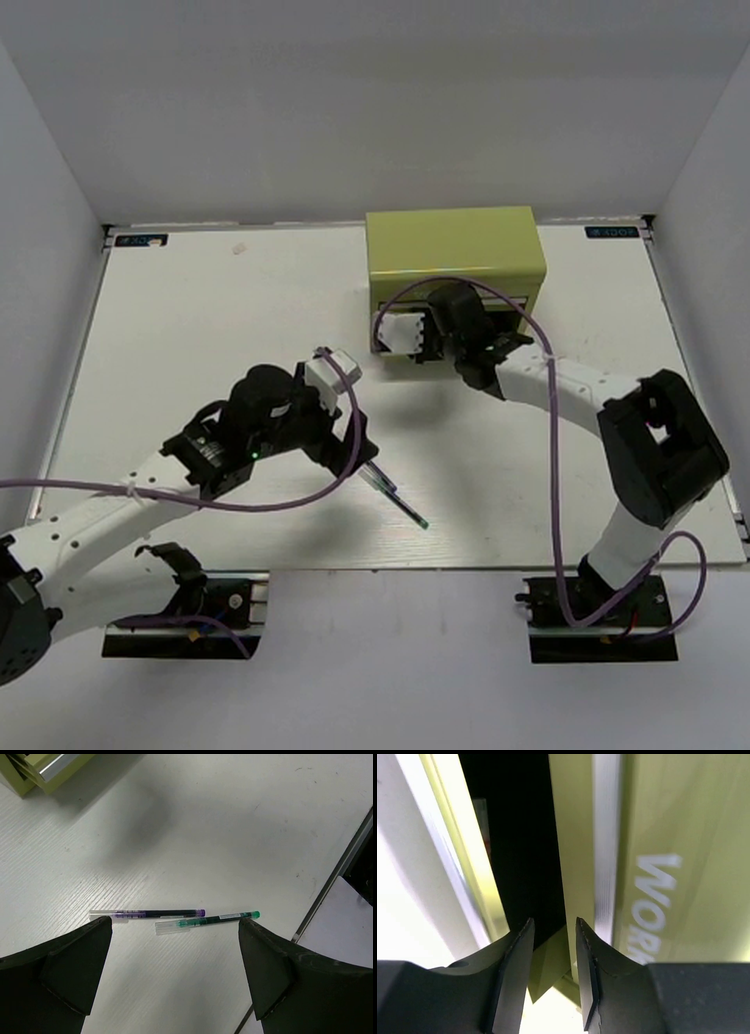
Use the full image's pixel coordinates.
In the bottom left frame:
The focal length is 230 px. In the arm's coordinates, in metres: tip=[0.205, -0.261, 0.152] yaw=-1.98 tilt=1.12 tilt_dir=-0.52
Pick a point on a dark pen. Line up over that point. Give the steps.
Dark pen: pixel (148, 913)
Going straight down, the gripper lands at: (153, 934)
Offset right in the picture ≈ -0.006 m
Offset up in the picture ≈ 0.025 m
Picture right, in the arm's axes = (cos(yaw), sin(yaw)) = (cos(-1.98), sin(-1.98)) = (-0.398, -0.917)
Picture up, in the arm's axes = (-sin(yaw), cos(yaw)) = (0.917, -0.398)
Move = offset right × picture right + offset up × picture up = -0.006 × (-0.398, -0.917) + 0.025 × (0.917, -0.398) = (0.025, -0.004) m
New position = tip + move = (0.205, -0.261) + (0.025, -0.004) = (0.230, -0.265) m
Length of the move = √(0.025² + (-0.004)²) = 0.025 m
Lined up before moving (within 0.02 m)? 0.025 ≥ 0.02, so no
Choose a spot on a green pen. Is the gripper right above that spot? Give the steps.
Green pen: pixel (207, 921)
Going straight down, the gripper lands at: (153, 934)
Offset right in the picture ≈ 0.069 m
Offset up in the picture ≈ 0.018 m
Picture right, in the arm's axes = (cos(yaw), sin(yaw)) = (cos(-1.98), sin(-1.98)) = (-0.398, -0.917)
Picture up, in the arm's axes = (-sin(yaw), cos(yaw)) = (0.917, -0.398)
Move = offset right × picture right + offset up × picture up = 0.069 × (-0.398, -0.917) + 0.018 × (0.917, -0.398) = (-0.011, -0.070) m
New position = tip + move = (0.205, -0.261) + (-0.011, -0.070) = (0.194, -0.331) m
Length of the move = √((-0.011)² + (-0.070)²) = 0.071 m
Lined up (within 0.02 m)? 0.071 ≥ 0.02, so no
